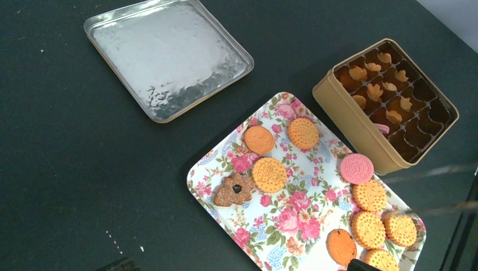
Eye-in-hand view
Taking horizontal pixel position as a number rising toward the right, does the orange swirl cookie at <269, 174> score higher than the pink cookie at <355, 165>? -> no
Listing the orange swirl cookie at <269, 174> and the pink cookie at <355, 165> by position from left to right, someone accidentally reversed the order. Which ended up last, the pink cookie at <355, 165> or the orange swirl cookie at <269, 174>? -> the orange swirl cookie
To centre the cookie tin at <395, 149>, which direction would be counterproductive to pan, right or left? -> left
